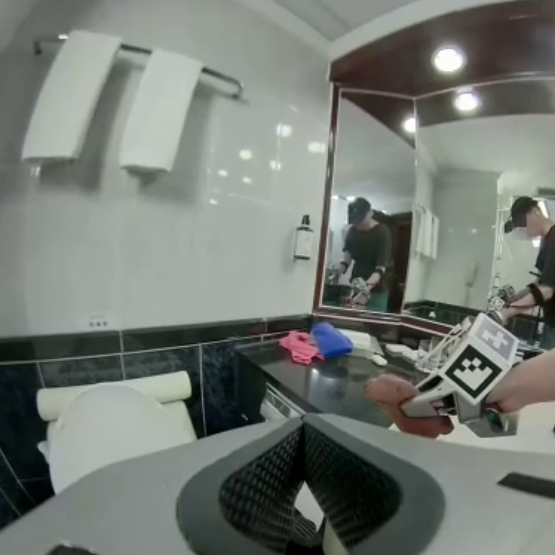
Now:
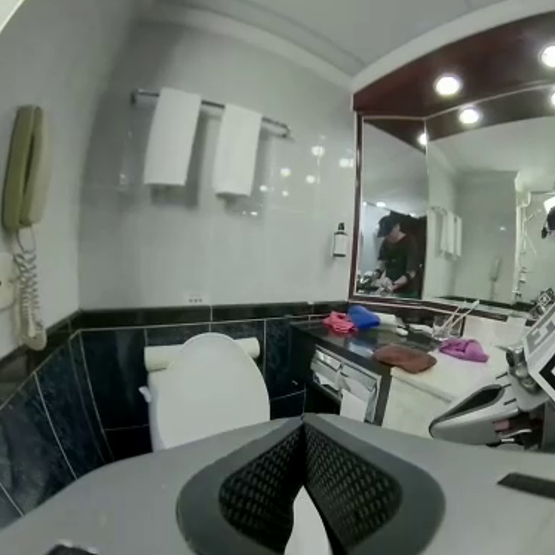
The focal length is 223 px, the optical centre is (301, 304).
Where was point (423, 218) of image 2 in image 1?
[404, 216]
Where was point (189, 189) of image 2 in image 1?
[87, 164]
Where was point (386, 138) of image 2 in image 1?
[366, 120]
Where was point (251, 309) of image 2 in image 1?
[182, 331]
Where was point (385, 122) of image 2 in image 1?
[366, 98]
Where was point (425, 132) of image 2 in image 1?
[414, 116]
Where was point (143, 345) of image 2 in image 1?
[36, 386]
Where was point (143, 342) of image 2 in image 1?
[36, 382]
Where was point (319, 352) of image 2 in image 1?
[270, 391]
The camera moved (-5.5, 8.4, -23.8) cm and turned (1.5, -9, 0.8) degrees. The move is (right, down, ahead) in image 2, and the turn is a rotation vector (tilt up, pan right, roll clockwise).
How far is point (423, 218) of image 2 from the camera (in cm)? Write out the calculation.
Same point in image 1: (404, 216)
Lens distortion: too large to triangulate
Depth ≈ 106.3 cm
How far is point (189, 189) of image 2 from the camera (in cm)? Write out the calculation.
Same point in image 1: (87, 164)
Lens distortion: too large to triangulate
Depth ≈ 68.8 cm
